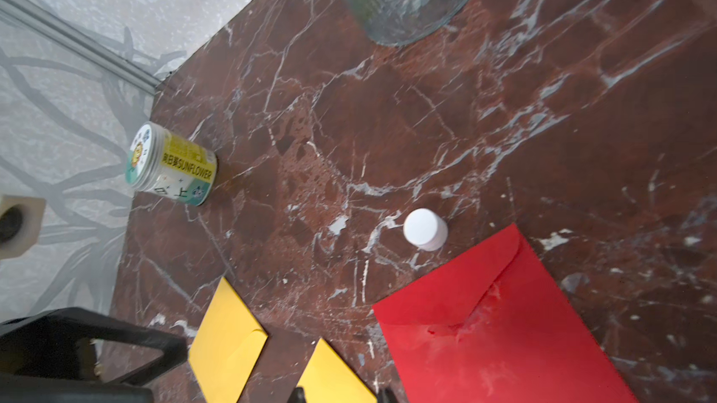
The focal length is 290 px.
At a constant speed, which of the yellow envelope seen at (228, 342) or the white cap seen at (424, 227) would the camera reach later if heading straight for it? the yellow envelope
If the image is read out row by row starting from the top, is the white cap seen at (424, 227) reached after the yellow envelope seen at (228, 342)? no
Answer true or false: the red envelope seen at (520, 397) would be the longer one if set beside the white cap seen at (424, 227). true
If the photo is revealed on screen with a downward wipe, which of the yellow envelope seen at (228, 342) or the white cap seen at (424, 227) shows up first? the white cap
At the same range, which of the red envelope seen at (520, 397) or the white cap seen at (424, 227) would return fewer points to a depth camera? the white cap
If this camera image were flipped horizontally once, which side of the yellow envelope seen at (228, 342) would the red envelope seen at (520, 397) be on: right or left? left
